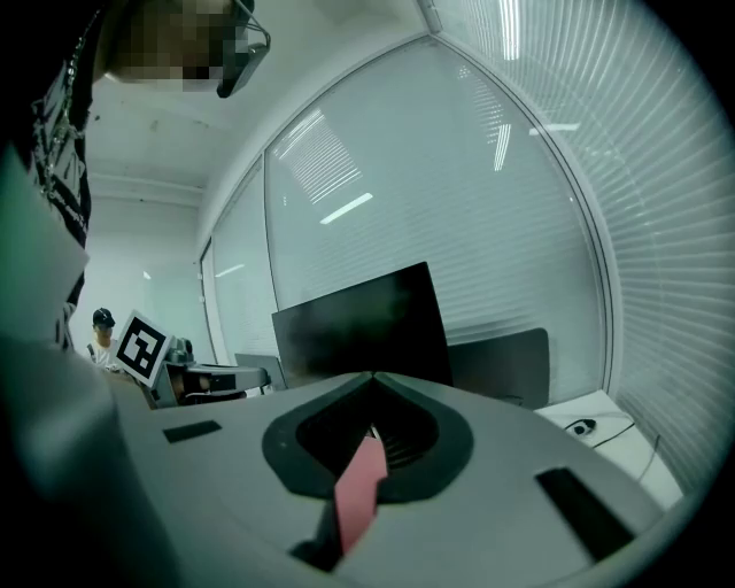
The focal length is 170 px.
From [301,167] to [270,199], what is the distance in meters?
0.30

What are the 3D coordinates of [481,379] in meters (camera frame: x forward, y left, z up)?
(0.386, -0.294, -0.236)

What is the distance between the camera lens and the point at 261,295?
0.94 m

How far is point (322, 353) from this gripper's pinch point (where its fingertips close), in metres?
0.40

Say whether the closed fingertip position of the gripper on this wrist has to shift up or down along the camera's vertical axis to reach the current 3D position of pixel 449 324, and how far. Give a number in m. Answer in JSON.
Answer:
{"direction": "down", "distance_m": 0.043}

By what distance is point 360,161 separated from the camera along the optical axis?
0.58 metres

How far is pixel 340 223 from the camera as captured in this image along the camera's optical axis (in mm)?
636

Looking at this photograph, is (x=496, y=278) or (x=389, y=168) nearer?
(x=496, y=278)

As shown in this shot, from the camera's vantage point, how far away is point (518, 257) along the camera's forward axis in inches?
14.47

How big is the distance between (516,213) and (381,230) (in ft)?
1.32

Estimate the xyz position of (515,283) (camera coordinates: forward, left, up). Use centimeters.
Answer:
(37.6, -37.6, 2.1)

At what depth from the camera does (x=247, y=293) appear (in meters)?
1.04

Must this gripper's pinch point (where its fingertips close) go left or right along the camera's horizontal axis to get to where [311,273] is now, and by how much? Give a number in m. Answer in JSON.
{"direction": "left", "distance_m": 0.247}

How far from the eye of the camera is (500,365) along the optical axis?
367 mm

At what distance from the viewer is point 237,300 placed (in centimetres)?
115.5

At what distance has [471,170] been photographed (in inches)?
16.01

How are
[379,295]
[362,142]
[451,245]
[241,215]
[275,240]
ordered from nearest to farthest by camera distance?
[379,295]
[451,245]
[362,142]
[275,240]
[241,215]

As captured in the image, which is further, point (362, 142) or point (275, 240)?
point (275, 240)

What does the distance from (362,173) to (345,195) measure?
4.17 inches

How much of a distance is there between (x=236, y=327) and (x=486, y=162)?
1806 millimetres

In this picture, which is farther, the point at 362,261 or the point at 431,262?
the point at 362,261

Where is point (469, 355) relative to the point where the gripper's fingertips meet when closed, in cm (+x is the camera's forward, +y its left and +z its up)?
(29.7, -26.3, -11.6)

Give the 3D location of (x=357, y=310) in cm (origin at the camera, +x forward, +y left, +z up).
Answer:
(39.6, 3.1, -4.5)

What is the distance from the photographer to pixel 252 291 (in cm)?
100.4

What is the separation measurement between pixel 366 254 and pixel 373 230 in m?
0.09

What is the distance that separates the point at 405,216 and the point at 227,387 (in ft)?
1.87

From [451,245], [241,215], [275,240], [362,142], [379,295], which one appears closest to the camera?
[379,295]
